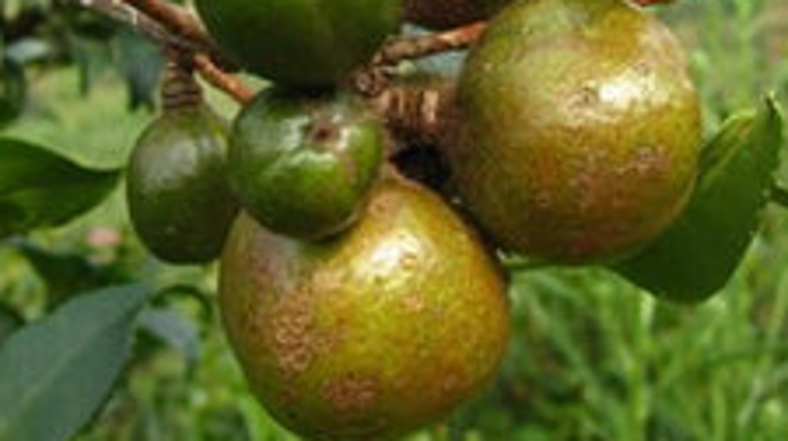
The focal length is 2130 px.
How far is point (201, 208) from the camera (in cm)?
29.8
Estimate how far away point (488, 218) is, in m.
0.278
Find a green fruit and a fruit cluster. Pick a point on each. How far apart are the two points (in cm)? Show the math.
Green fruit: at (365, 320), depth ~ 26.5 cm
Fruit cluster: at (337, 155), depth ~ 26.1 cm
Difference in the image plane ~ 2.1 cm
Depth difference = 26.5 - 26.1 = 0.4 cm
Distance = sqrt(difference in the image plane**2 + depth difference**2) = sqrt(2.1**2 + 0.4**2) = 2.1 cm
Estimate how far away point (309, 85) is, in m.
0.269
